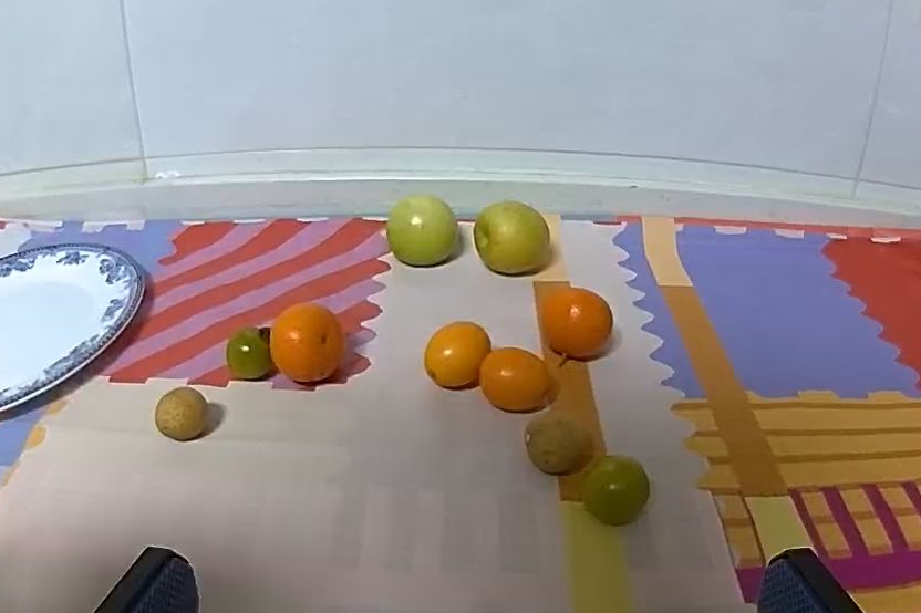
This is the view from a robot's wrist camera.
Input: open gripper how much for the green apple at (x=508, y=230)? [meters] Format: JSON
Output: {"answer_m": 0.049}
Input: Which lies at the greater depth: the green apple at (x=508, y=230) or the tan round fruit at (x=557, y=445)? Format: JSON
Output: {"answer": "green apple"}
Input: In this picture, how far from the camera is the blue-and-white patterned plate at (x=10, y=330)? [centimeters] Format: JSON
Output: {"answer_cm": 39.3}
